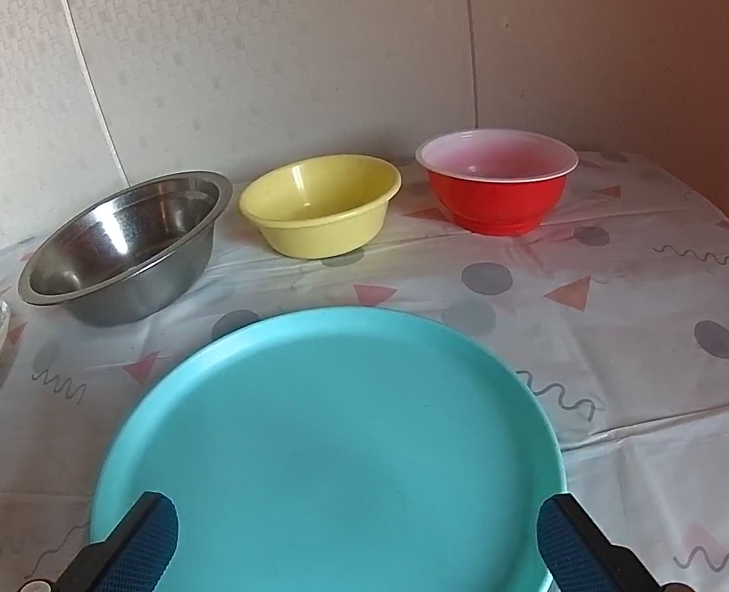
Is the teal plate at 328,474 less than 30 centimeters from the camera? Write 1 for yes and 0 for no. 1
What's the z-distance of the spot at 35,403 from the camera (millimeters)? The depth is 240 millimeters.
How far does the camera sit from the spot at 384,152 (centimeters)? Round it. Somewhere near 49 centimeters.
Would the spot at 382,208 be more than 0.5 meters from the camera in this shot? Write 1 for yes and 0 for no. 0
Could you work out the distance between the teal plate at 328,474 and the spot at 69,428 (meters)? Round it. The distance is about 0.16 meters.
